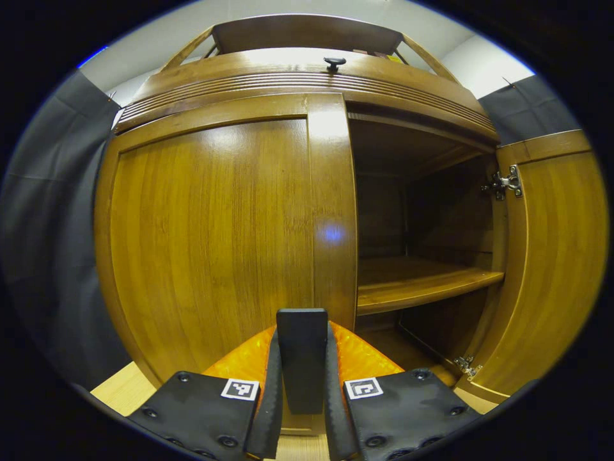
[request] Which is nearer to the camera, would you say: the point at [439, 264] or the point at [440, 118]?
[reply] The point at [440, 118]
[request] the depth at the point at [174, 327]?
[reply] 6.4 inches
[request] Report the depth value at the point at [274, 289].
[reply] 6.4 inches
